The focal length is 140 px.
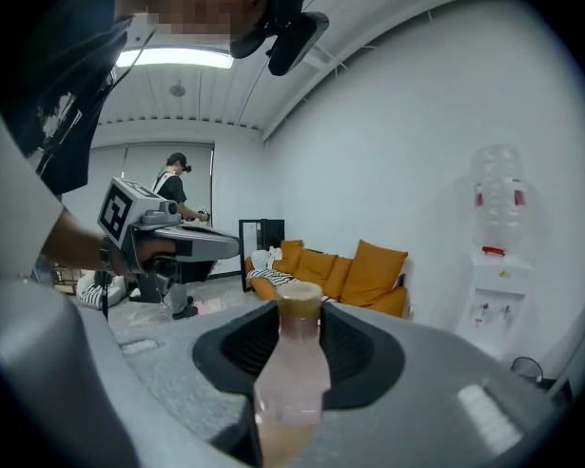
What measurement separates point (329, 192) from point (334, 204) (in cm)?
16.2

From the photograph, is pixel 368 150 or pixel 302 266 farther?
pixel 302 266

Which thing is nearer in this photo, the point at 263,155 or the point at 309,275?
the point at 309,275

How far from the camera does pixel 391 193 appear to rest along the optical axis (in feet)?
3.191

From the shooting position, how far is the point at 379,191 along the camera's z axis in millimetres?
1060

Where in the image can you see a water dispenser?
(502, 239)

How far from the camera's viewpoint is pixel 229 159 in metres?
2.595

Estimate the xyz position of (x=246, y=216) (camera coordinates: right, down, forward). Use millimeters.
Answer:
(-940, -361, 2864)

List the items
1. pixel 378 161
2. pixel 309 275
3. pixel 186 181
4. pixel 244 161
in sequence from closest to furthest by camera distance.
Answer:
pixel 378 161 < pixel 309 275 < pixel 186 181 < pixel 244 161

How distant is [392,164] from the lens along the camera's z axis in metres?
0.926

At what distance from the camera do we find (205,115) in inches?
77.87

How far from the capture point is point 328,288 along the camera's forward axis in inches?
48.72

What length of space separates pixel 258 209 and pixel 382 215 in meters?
2.447

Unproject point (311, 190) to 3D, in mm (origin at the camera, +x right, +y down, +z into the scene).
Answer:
(248, -566, 1811)

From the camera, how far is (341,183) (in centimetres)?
139.8

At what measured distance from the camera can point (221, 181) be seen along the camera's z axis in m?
2.571

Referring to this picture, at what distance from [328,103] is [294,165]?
1004mm

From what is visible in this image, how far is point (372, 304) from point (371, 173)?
1.051 metres
